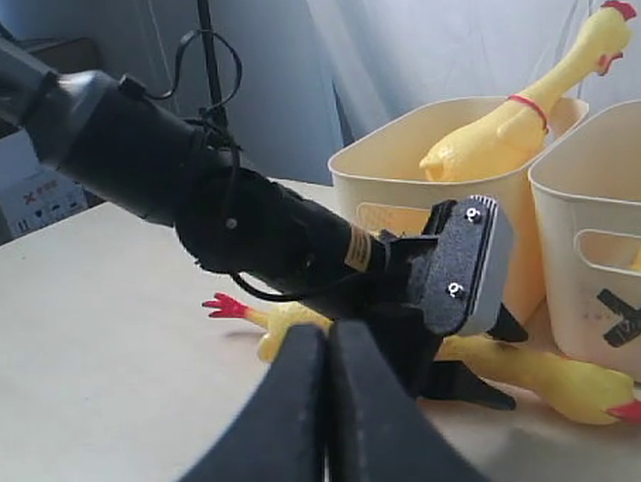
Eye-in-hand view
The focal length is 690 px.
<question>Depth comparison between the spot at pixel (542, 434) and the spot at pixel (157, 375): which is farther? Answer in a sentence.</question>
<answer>In terms of distance to the camera, between the spot at pixel (542, 434) and the spot at pixel (157, 375) the larger belongs to the spot at pixel (157, 375).</answer>
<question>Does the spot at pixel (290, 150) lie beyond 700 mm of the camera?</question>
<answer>Yep.</answer>
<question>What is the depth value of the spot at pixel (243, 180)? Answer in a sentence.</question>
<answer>The depth at the spot at pixel (243, 180) is 366 mm.</answer>
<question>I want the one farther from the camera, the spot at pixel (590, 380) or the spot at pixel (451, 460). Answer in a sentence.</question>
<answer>Depth comparison of the spot at pixel (590, 380) and the spot at pixel (451, 460): the farther is the spot at pixel (590, 380).</answer>
